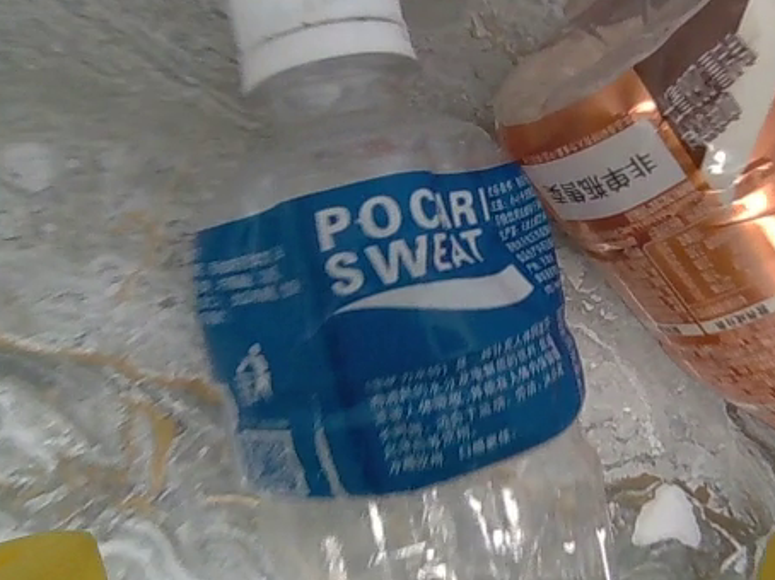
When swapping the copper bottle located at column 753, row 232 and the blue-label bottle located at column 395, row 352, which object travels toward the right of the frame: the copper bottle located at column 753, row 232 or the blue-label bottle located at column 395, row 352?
the blue-label bottle
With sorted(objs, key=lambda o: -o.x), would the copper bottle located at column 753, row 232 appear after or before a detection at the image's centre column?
before
